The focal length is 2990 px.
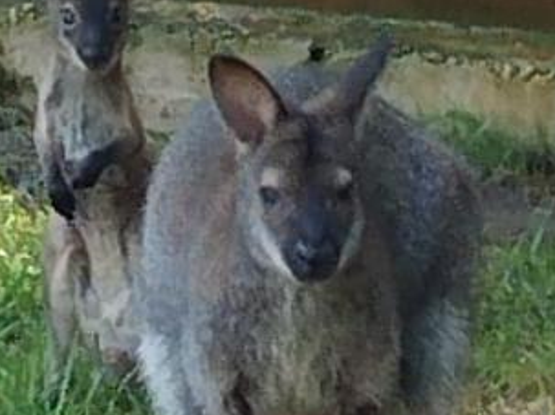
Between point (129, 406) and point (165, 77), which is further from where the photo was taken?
point (165, 77)

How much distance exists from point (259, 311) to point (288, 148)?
0.28 meters

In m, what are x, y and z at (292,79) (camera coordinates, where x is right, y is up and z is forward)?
(0.03, 0.24, 5.63)

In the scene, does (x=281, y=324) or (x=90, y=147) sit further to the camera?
(x=90, y=147)

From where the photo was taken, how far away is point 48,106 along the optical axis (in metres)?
6.65

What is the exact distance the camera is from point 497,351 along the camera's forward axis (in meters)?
6.24

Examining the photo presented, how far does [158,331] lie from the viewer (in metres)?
5.48

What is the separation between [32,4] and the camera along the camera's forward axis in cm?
822

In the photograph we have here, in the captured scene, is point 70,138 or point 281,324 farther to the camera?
point 70,138

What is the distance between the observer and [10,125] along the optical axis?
810cm

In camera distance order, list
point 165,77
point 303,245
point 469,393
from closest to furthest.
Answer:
point 303,245, point 469,393, point 165,77

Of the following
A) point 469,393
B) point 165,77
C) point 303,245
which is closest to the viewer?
point 303,245

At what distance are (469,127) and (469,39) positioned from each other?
0.31 metres

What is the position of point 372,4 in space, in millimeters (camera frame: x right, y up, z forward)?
(254, 543, 7974)

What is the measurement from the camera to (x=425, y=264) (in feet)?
17.7

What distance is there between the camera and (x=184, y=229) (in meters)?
5.45

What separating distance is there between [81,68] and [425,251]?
1402 millimetres

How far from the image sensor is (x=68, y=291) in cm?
622

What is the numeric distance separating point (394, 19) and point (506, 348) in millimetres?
1886

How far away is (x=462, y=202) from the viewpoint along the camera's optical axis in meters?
5.57

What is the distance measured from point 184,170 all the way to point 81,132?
1.01 meters

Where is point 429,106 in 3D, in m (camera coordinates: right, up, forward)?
(0.39, 0.26, 7.71)

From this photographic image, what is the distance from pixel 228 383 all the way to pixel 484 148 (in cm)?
255
